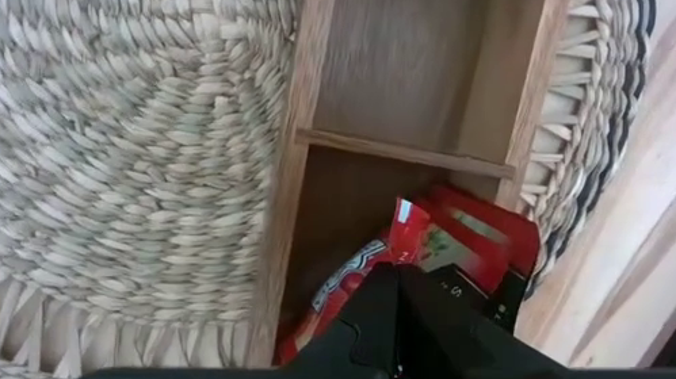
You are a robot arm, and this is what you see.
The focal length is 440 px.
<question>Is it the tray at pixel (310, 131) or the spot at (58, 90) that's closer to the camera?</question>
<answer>tray at pixel (310, 131)</answer>
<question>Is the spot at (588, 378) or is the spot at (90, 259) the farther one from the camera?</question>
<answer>spot at (90, 259)</answer>
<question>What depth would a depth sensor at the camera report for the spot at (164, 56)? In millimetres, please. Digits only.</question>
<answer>166</answer>
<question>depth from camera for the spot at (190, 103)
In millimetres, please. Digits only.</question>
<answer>171</answer>
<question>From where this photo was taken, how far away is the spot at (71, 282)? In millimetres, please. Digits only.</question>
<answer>177</answer>
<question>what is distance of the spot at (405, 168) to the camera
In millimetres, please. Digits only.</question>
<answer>173</answer>
